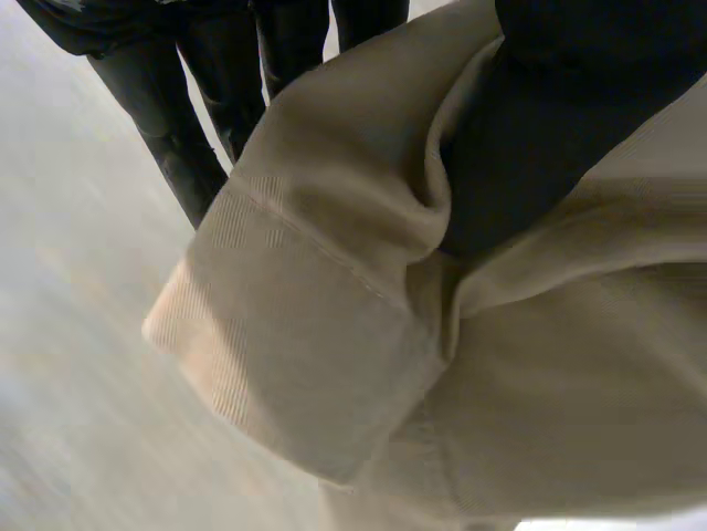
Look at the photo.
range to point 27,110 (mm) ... 508
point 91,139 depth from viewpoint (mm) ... 514
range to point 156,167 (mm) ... 520
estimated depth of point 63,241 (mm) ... 492
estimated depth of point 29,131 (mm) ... 505
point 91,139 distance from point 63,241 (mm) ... 126
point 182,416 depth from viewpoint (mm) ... 482
